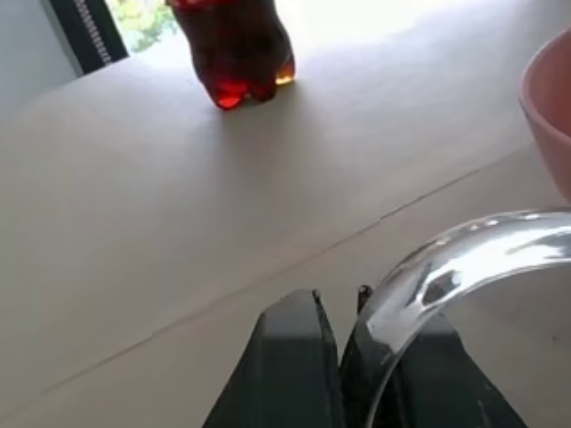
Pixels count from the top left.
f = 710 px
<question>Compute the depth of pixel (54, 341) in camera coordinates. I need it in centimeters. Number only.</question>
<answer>28</answer>
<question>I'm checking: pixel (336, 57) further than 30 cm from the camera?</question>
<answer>Yes.</answer>
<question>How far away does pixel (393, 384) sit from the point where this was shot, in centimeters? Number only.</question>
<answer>7</answer>
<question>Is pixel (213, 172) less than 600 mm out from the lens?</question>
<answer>Yes.</answer>
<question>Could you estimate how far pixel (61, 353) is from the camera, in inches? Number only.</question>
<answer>11</answer>
